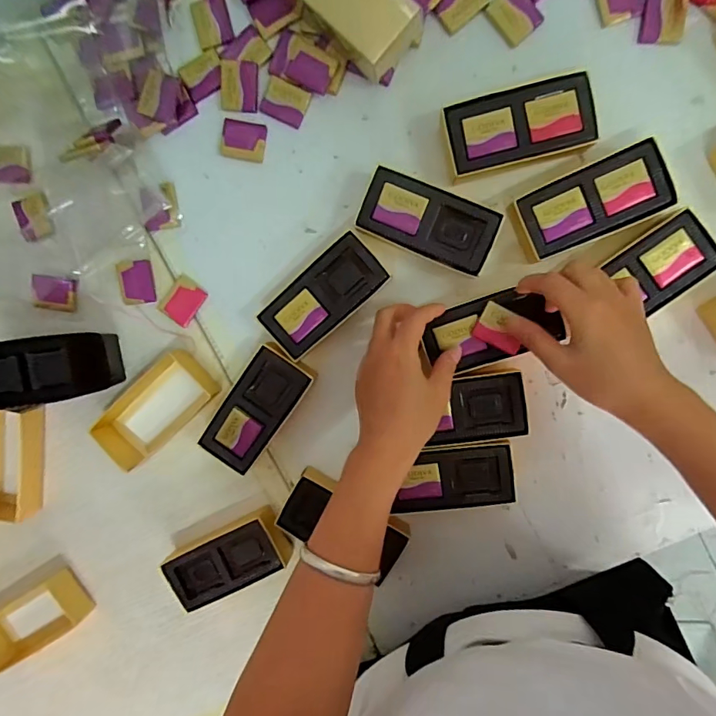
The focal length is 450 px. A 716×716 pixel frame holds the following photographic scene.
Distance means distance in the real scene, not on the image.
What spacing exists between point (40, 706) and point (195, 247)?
55.2 cm

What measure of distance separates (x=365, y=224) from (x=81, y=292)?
0.925 feet

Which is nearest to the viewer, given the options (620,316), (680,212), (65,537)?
(620,316)

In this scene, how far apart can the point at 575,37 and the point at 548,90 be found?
0.206 ft

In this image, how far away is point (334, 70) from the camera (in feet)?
1.274

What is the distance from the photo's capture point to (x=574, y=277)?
0.333 m

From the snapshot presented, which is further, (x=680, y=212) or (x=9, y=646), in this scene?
(x=9, y=646)

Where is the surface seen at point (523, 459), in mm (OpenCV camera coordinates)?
(154, 94, 422)

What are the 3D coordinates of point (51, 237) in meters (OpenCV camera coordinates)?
(-0.296, -0.116, 0.437)

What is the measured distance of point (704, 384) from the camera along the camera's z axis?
39.4 cm

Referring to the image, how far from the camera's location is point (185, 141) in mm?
410

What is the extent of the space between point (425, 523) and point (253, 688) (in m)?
0.223

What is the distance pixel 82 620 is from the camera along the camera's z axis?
0.473m

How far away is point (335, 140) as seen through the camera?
15.89 inches

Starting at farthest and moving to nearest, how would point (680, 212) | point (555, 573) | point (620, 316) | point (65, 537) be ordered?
1. point (65, 537)
2. point (555, 573)
3. point (680, 212)
4. point (620, 316)

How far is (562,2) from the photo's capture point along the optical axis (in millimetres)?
371

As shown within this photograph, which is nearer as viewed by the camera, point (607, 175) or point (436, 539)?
point (607, 175)

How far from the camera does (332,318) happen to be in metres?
0.393

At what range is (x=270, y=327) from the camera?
0.397 metres

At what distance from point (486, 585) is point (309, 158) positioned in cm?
43.6

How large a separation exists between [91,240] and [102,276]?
35 millimetres

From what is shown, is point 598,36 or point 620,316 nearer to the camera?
point 620,316

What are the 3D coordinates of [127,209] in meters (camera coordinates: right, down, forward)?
(-0.215, -0.138, 0.423)
